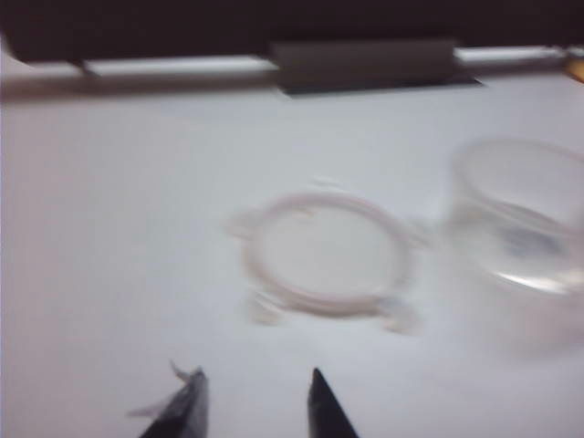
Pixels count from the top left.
1. Looking at this photo, what's the depth of the box at (516, 229), in centimeters? Answer in JSON.
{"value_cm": 43.0}
2. How far into the scene is the lid at (324, 265), counting from the camera, in centimeters? Answer in JSON.
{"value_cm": 37.2}
3. In this picture, how far from the camera is the point at (4, 93), in centimeters? Answer in JSON.
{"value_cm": 62.6}
4. Can you tell me which is farther away, the point at (39, 43) or the point at (58, 330)? Answer in JSON.
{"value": "point at (39, 43)"}
5. Please report the distance between the lens and the point at (469, 140). [centimeters] Answer in JSON.
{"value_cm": 58.2}
